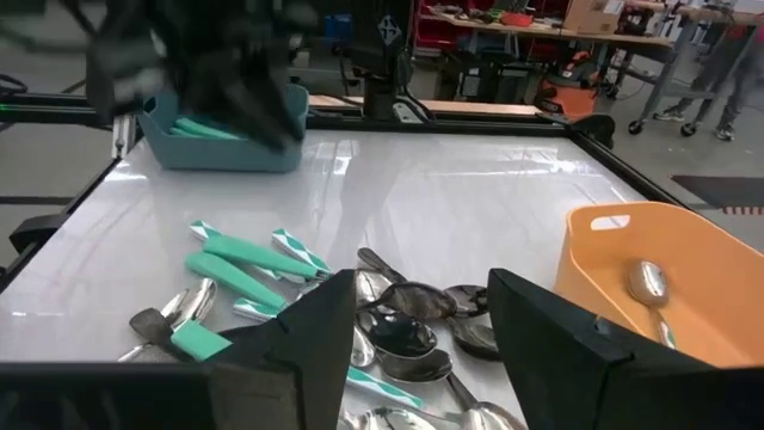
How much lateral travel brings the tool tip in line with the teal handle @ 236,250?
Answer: Left 145 millimeters
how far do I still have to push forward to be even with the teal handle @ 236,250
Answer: 220 millimeters
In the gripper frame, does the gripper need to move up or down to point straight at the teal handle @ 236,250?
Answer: Down
